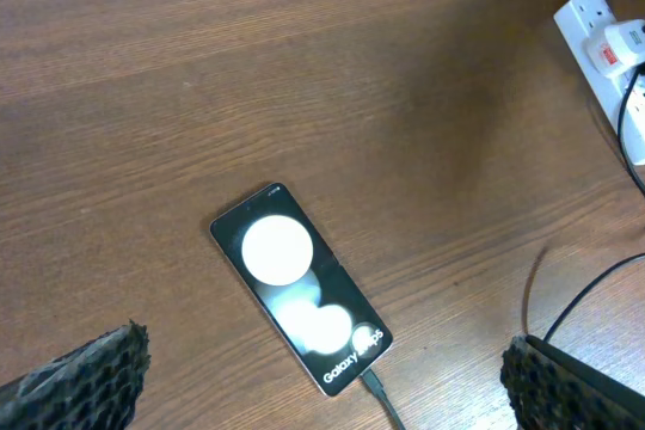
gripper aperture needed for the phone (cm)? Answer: approximately 7.1 cm
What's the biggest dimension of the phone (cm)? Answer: approximately 16.5 cm
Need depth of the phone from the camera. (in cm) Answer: approximately 31.0 cm
